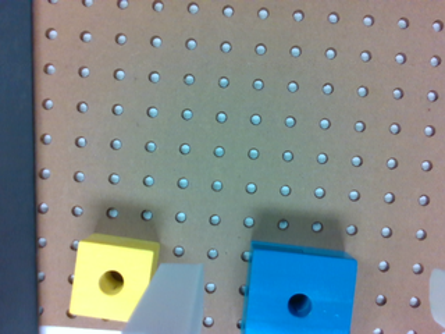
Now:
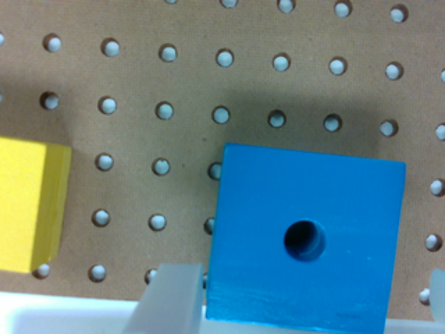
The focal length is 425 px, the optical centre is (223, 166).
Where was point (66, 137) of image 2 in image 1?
[156, 236]
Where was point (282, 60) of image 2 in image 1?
[286, 188]
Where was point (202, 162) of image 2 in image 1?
[237, 250]
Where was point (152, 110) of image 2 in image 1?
[207, 220]
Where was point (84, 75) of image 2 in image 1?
[167, 200]
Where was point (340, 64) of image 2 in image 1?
[321, 190]
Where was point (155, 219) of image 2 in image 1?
[208, 285]
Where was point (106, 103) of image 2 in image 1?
[179, 215]
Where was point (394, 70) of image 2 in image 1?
[354, 194]
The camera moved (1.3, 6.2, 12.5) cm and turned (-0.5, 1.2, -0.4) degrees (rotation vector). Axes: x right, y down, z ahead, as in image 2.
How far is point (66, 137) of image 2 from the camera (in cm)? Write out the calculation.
Match in image 1: (156, 236)
Lens distortion: small
Corrected for the turn = (156, 236) rotated by (0.5, -1.2, 0.4) degrees = (146, 232)
Disparity in y = 232 - 137 = 95 px
Pixels from centre = 232 - 166 = 66 px
Depth = (focal length · move down - pixels from centre · move ahead) / disparity = (425 · 6.2 - 66 · 12.5) / 95 = (2635 - 825) / 95 = 1810 / 95 = 19.1 cm
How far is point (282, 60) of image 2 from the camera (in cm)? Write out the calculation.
Match in image 1: (286, 188)
Lens distortion: small
Corrected for the turn = (286, 188) rotated by (0.5, -1.2, 0.4) degrees = (277, 185)
Disparity in y = 185 - 60 = 125 px
Pixels from centre = 185 - 166 = 19 px
Depth = (focal length · move down - pixels from centre · move ahead) / disparity = (425 · 6.2 - 19 · 12.5) / 125 = (2635 - 237.5) / 125 = 2397.5 / 125 = 19.2 cm
